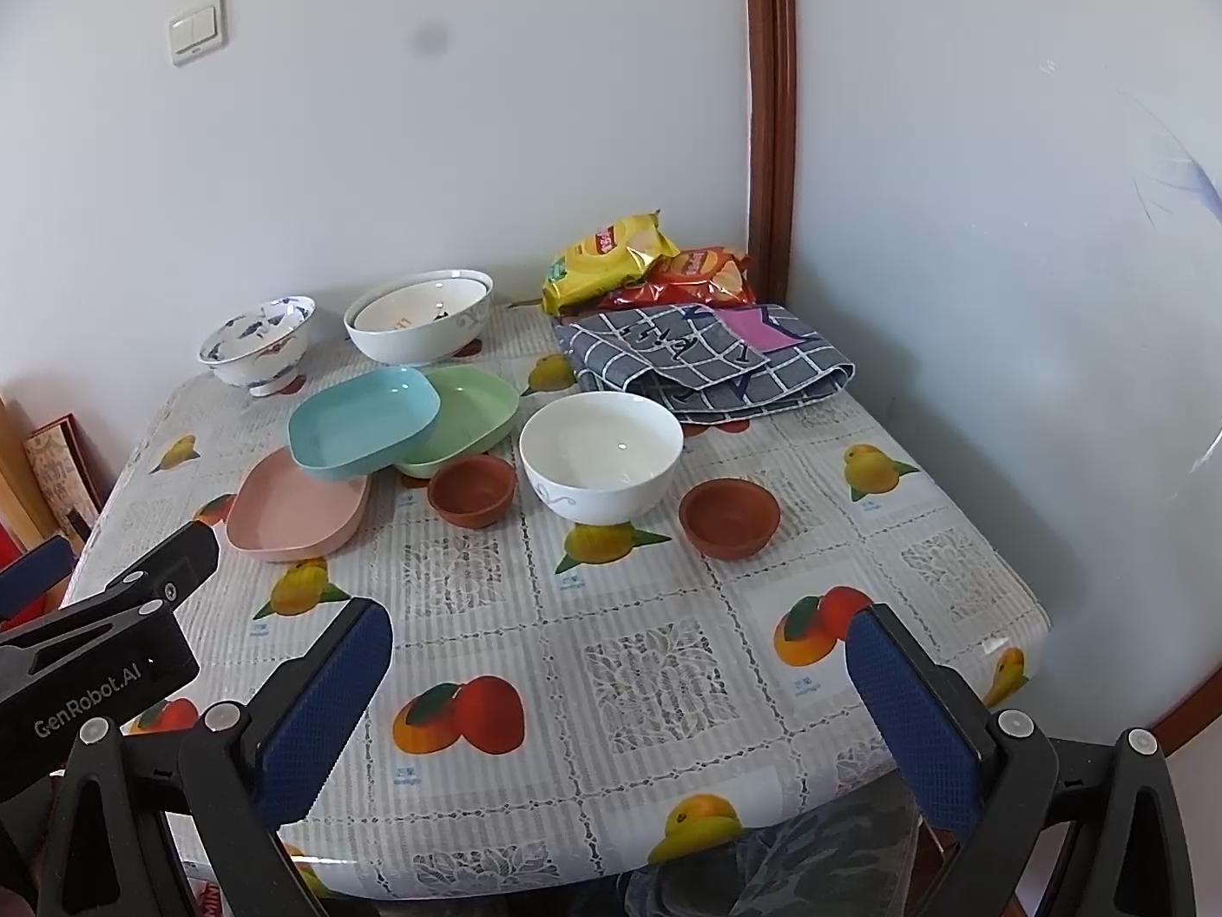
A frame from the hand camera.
> I'm curious how wide the white bowl @ column 597, row 453 is. Reply in plain English.
The physical width of the white bowl @ column 597, row 453 comes out to 118 mm.
> How far is it from the small brown dish @ column 727, row 517 over to the white bowl @ column 597, row 453? Reply in plain English.
The segment joining the small brown dish @ column 727, row 517 and the white bowl @ column 597, row 453 has a length of 120 mm.
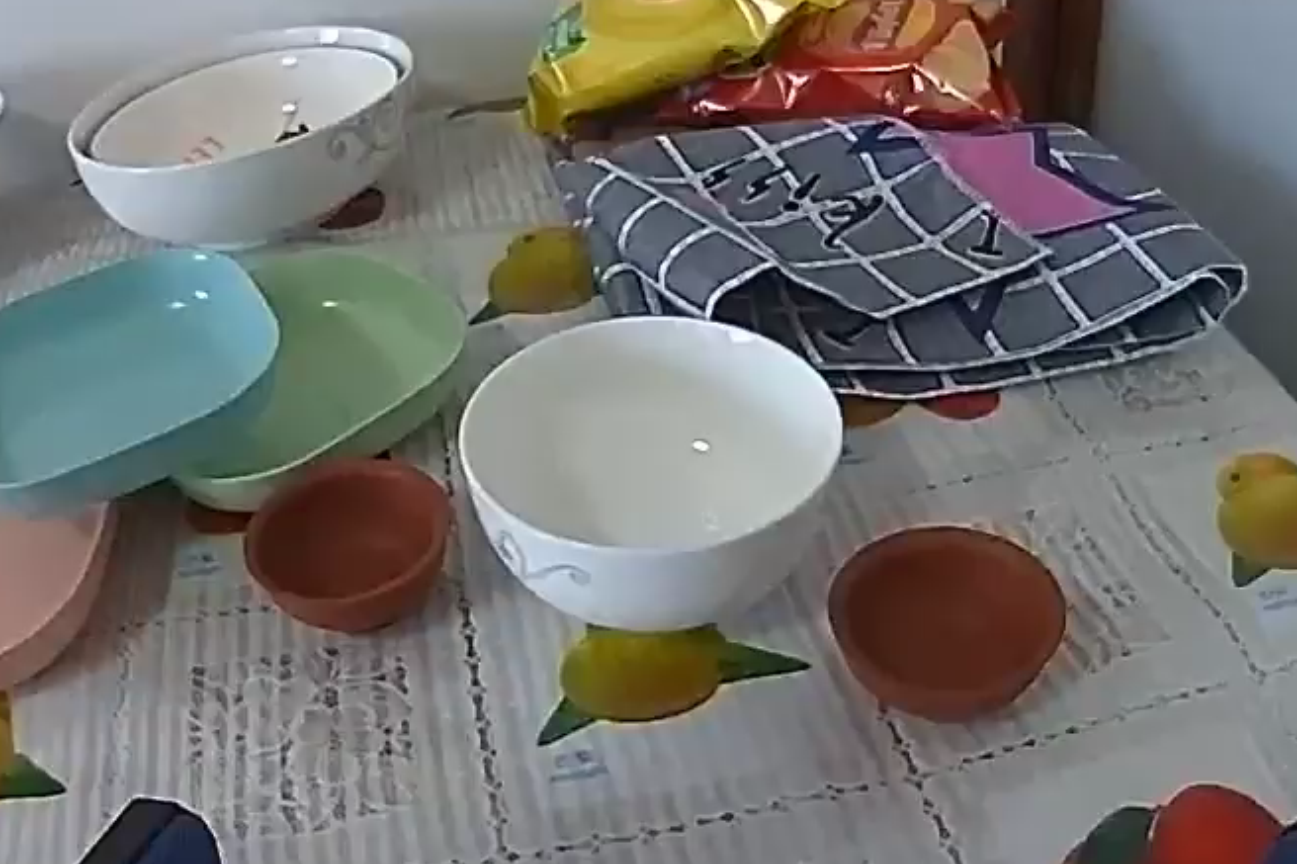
> How far is it from the white bowl @ column 645, row 463 over to the small brown dish @ column 942, row 623? Reply in plain English.
The segment joining the white bowl @ column 645, row 463 and the small brown dish @ column 942, row 623 has a length of 119 mm.
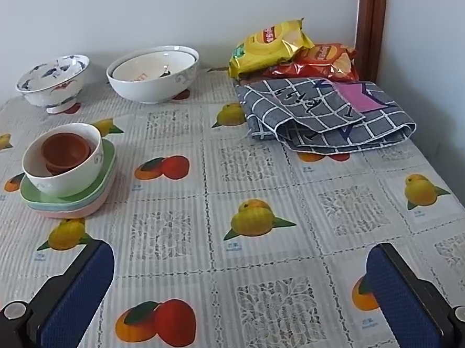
> How far is it from the yellow crisp packet @ column 279, row 42 over to the red crisp packet @ column 329, row 61? Reply in plain English.
The segment joining the yellow crisp packet @ column 279, row 42 and the red crisp packet @ column 329, row 61 has a length of 108 mm.
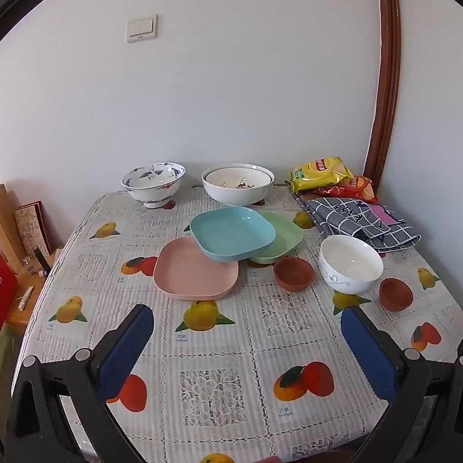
> How far is it from the pink plate @ column 185, row 274 over to the large white bowl @ column 226, row 179? Reply in plain English.
The segment joining the pink plate @ column 185, row 274 and the large white bowl @ column 226, row 179 has a length of 374 mm.
